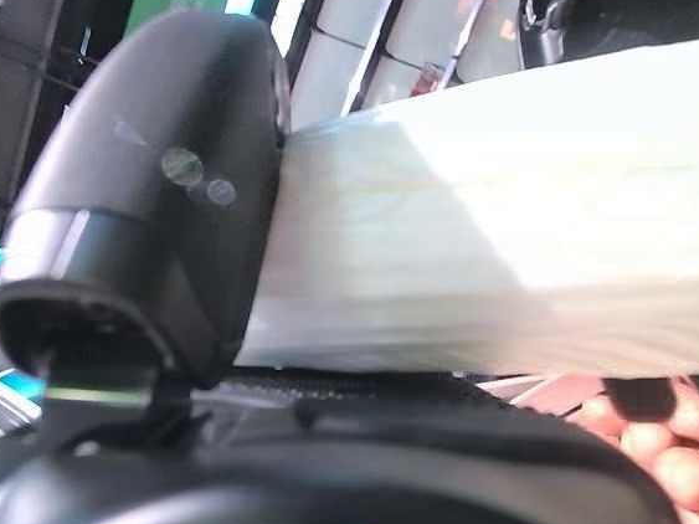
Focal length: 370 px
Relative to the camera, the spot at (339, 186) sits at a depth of 8.1 cm.
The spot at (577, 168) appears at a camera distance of 7.6 cm.
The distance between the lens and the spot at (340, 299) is 8.1 cm.
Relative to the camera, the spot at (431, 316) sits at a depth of 8.0 cm.
